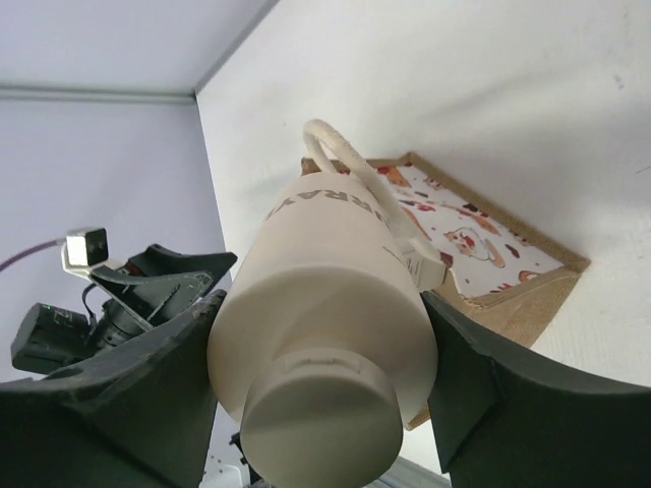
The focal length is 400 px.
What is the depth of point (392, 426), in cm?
9.3
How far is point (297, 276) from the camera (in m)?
0.100
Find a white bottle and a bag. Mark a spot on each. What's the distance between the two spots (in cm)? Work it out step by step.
White bottle: pixel (321, 346), depth ≈ 10.1 cm
Bag: pixel (510, 279), depth ≈ 28.8 cm
Difference across the image ≈ 13.5 cm
Depth difference = 28.8 - 10.1 = 18.7 cm
Total distance = √(difference across the image² + depth difference²) = √(13.5² + 18.7²) = 23.1 cm
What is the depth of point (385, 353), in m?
0.104
